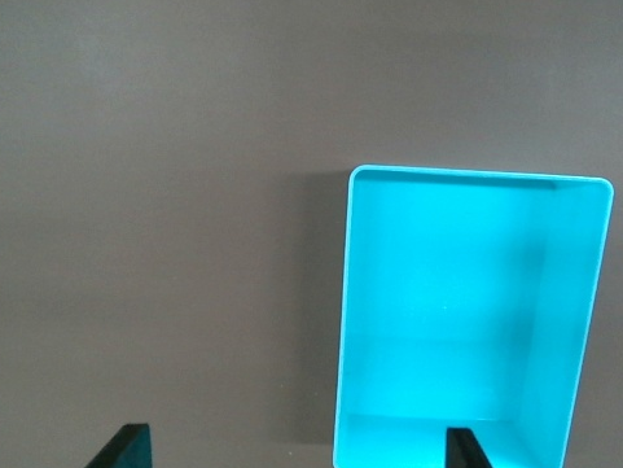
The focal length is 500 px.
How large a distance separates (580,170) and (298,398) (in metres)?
0.417

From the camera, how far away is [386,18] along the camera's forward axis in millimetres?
519

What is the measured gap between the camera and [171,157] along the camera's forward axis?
0.558 metres

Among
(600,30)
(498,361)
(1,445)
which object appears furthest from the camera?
(1,445)

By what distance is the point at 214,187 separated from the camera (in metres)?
0.561

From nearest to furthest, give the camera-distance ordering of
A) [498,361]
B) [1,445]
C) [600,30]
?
[600,30], [498,361], [1,445]

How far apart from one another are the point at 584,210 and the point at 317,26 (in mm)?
327

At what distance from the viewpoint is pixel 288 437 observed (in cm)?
61.3

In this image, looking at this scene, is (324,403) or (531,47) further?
(324,403)

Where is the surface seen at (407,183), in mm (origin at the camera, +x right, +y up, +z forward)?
(106, 55, 549)

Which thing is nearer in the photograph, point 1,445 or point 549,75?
point 549,75

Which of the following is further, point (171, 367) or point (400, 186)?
point (171, 367)

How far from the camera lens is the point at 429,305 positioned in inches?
22.53

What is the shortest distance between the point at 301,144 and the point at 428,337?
0.871 feet

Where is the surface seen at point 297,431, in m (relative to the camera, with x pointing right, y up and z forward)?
(-0.017, -0.244, 0.611)

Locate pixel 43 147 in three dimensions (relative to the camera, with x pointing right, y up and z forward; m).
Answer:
(-0.292, 0.094, 0.564)

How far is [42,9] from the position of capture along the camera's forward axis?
53.8cm

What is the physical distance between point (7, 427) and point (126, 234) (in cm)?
30.1

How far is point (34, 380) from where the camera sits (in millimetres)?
617

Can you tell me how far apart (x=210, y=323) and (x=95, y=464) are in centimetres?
47.3

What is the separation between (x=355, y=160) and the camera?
54.7 cm

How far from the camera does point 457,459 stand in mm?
127

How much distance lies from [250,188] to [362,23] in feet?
0.681
